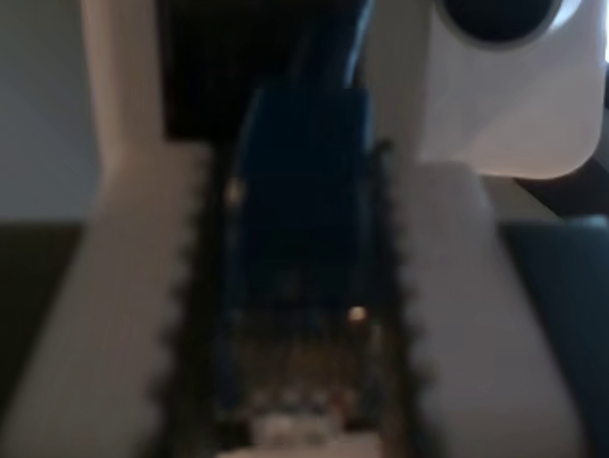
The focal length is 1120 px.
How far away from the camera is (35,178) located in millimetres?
2404

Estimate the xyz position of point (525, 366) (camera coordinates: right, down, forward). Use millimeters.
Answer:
(16, 10, 83)

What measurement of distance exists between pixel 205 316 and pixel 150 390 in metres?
0.018

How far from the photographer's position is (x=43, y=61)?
96.72 inches

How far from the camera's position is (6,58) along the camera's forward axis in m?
2.414

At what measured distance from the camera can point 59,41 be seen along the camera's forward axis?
2.484 metres

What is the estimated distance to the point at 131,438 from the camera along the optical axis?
78 mm

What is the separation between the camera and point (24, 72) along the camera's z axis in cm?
242.9

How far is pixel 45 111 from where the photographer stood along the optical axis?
243.6cm

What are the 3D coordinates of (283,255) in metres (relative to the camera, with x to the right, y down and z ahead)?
(-0.002, 0.003, 0.107)

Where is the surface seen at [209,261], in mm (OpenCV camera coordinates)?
(-9, 3, 104)

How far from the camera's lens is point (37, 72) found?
244.3 cm

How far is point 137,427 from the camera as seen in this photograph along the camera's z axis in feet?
0.257
